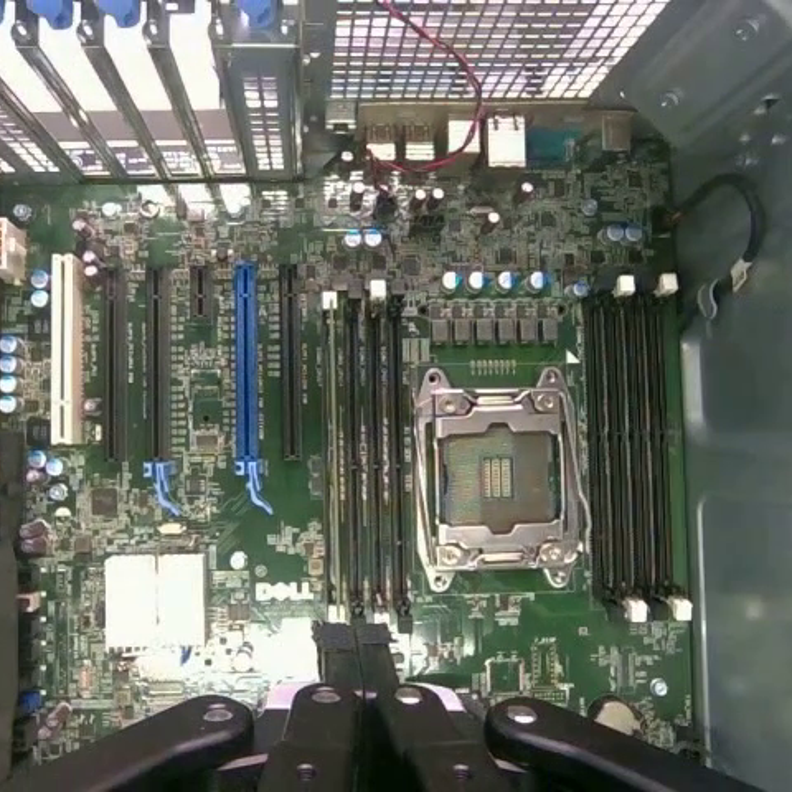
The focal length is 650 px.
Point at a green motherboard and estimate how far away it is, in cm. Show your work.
Position in the image: (314, 411)
Opposite edges: (28, 478), (680, 446)
Span in the image = sqrt((680 - 28)^2 + (478 - 446)^2) = 653 px
True span: about 30.3 cm
Distance = focal length * true span / span in the image = 650 * 30.3 / 653 = 30.2 cm
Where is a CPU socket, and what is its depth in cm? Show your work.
Position in the image: (500, 504)
Opposite edges: (497, 390), (502, 568)
Span in the image = sqrt((502 - 497)^2 + (568 - 390)^2) = 178 px
True span: about 8.2 cm
Distance = focal length * true span / span in the image = 650 * 8.2 / 178 = 29.9 cm
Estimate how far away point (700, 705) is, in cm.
29.7
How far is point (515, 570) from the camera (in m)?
0.302
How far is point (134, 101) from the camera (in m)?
0.236
